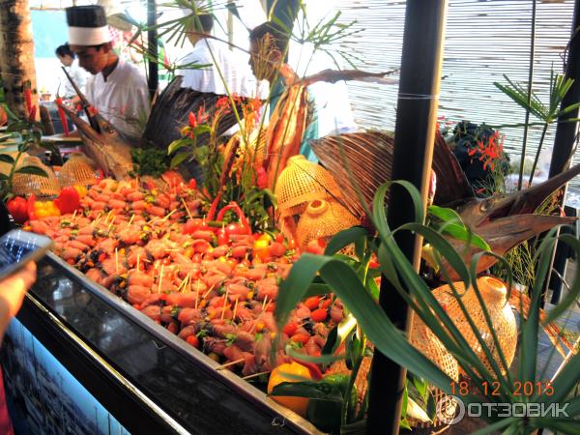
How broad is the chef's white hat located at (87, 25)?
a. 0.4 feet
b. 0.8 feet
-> b. 0.8 feet
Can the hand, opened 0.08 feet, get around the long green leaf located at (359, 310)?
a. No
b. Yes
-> a. No
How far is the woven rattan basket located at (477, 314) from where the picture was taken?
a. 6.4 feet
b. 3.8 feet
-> a. 6.4 feet
